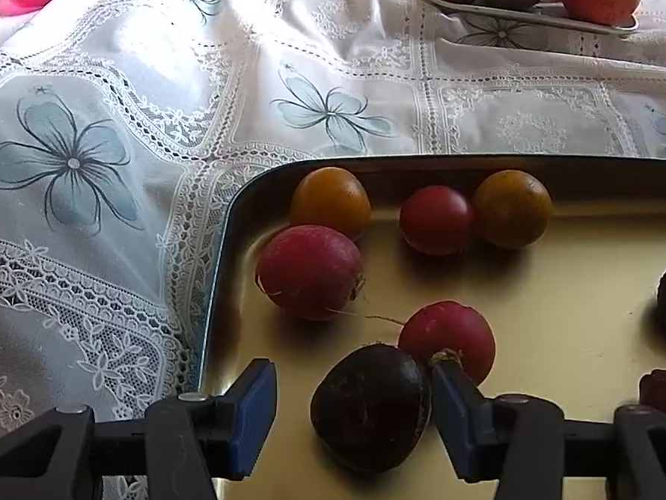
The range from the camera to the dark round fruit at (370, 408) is 0.180 metres.
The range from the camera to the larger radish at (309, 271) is 0.222 metres.
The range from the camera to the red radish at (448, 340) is 0.198 metres.
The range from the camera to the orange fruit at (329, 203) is 0.253 metres.
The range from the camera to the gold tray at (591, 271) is 0.265 metres.
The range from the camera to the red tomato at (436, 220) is 0.254 metres.
